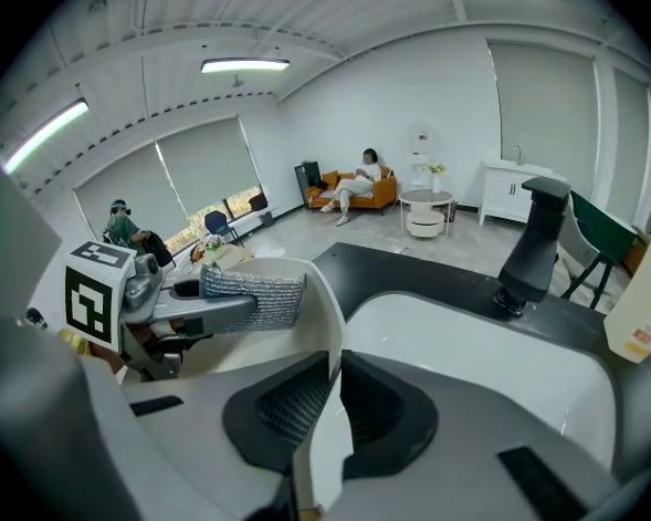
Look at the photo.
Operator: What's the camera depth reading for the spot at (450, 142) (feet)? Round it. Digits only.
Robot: 6
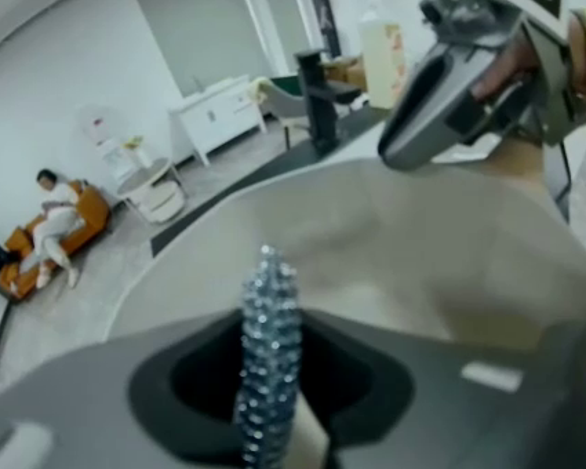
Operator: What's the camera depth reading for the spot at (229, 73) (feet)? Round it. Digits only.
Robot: 8
